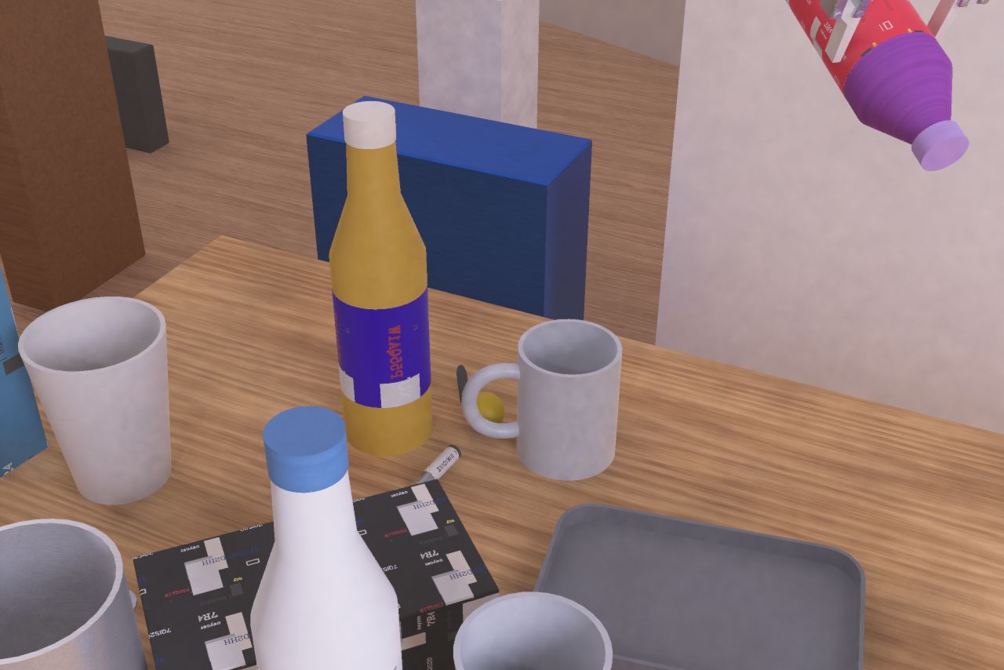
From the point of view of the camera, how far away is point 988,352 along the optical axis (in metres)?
1.98

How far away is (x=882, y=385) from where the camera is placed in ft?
6.89

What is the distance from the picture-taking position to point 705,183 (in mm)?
2054

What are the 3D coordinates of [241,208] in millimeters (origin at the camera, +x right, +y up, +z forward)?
(-689, 336, 3138)

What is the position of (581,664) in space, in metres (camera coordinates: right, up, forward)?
(0.036, -0.148, 0.533)

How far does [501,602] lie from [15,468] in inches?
15.86

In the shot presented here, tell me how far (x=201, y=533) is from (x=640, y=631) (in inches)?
10.70

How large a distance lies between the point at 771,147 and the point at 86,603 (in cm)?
158.7

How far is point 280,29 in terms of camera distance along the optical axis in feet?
14.18

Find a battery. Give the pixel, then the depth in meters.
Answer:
[439,465], 0.761 meters

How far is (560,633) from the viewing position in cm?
53.5

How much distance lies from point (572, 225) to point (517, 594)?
159.2cm

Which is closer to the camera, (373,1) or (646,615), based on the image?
(646,615)

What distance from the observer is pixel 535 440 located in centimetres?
75.6

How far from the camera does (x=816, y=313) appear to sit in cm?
208.7

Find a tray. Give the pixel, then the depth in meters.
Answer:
(707, 592), 0.678 meters

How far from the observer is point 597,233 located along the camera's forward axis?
3026 millimetres

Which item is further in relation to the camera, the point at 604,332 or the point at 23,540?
the point at 604,332

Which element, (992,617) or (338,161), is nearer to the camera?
(992,617)
